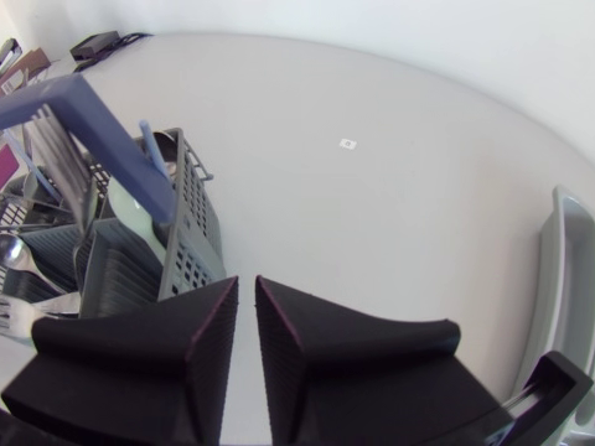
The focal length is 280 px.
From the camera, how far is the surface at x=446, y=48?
37.8 centimetres

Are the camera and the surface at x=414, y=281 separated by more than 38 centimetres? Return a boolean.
False

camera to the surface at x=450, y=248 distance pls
25.1 centimetres

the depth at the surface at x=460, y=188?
28.8 centimetres

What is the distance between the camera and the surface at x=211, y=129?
35.9 centimetres

